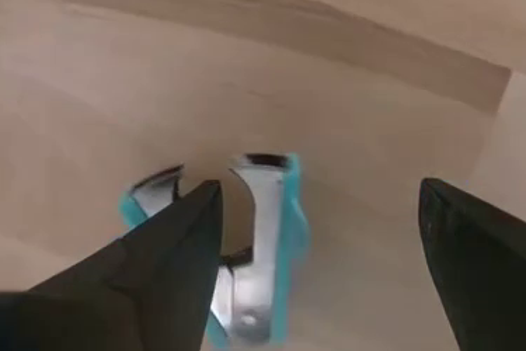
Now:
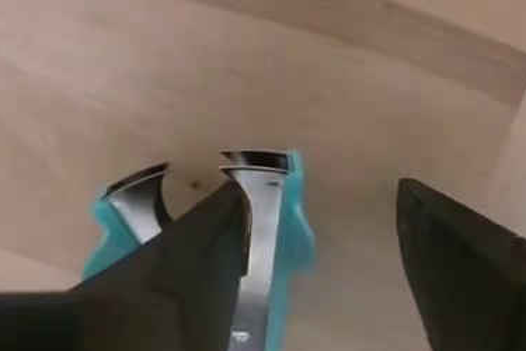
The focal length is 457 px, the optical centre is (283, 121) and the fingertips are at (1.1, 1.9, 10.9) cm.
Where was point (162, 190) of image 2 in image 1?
[178, 188]
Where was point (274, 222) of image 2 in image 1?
[277, 214]
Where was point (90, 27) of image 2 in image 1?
[116, 54]
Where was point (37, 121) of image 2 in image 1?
[71, 134]
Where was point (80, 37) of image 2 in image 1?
[108, 61]
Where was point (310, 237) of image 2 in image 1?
[306, 228]
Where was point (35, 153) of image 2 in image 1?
[70, 162]
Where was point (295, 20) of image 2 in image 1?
[293, 43]
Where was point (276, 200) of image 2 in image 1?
[279, 195]
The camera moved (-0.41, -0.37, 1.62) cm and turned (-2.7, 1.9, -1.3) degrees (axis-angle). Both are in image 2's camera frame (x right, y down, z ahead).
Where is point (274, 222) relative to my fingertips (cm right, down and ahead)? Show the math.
In image 1: (277, 214)
Lens distortion: small
With the camera's turn undone = (277, 214) rotated by (2.7, -1.9, 1.3) degrees = (260, 192)
Parallax in y = 192 − 222 = -30 px
Pixels from centre = 192 − 121 = 71 px
Depth = (focal length × move down − pixels from centre × move ahead) / parallax = (457 × (-0.37) − 71 × 1.62) / (-30) = (-169.09 − 115.02) / (-30) = -284.11 / (-30) = 9.5 cm
Right of the camera = (x − centre x) × depth / focal length = (274 − 283) × 9.5 / 457 = -0.2 cm
Down from the camera = (y − centre y) × depth / focal length = (222 − 121) × 9.5 / 457 = 2.1 cm
From the fingertips = (right, down, depth) − fingertips = (-0.2, 2.1, 9.5) − (1.1, 1.9, 10.9) = (-1.3, 0.2, -1.4) cm
Would the fingertips close on that exact spot? yes
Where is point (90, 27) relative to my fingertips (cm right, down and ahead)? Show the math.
In image 1: (116, 54)
Lens distortion: small
With the camera's turn undone = (116, 54) rotated by (2.7, -1.9, 1.3) degrees = (99, 27)
Parallax in x = 99 − 90 = 9 px, too small to triangulate
Estimated depth ≈ 11.5 cm
Right of the camera = (x − centre x) × depth / focal length = (90 − 283) × 11.5 / 457 = -4.9 cm
Down from the camera = (y − centre y) × depth / focal length = (27 − 121) × 11.5 / 457 = -2.4 cm
From the fingertips = (right, down, depth) − fingertips = (-4.9, -2.4, 11.5) − (1.1, 1.9, 10.9) = (-6.0, -4.3, 0.6) cm
Would the fingertips close on that exact spot? no
